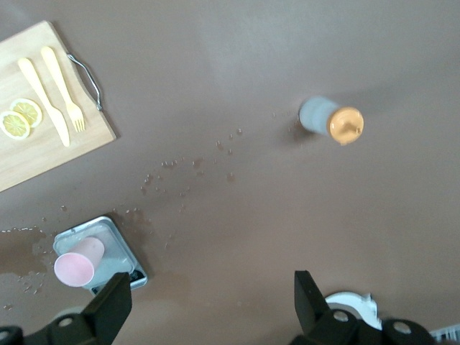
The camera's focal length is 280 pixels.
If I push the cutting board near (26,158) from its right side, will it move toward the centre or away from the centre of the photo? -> away from the centre
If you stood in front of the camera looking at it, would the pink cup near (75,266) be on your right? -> yes
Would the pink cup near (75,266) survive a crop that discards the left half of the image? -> no
